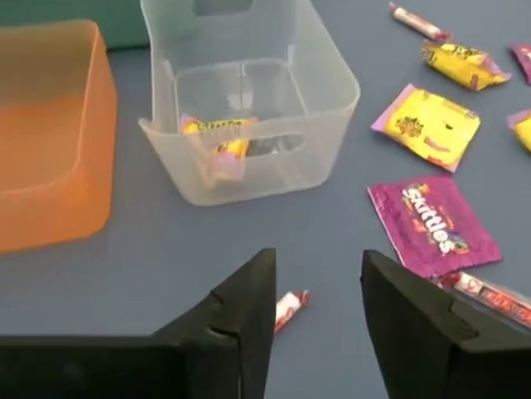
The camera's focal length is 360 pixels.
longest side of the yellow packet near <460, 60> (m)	0.086
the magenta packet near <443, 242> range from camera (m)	0.256
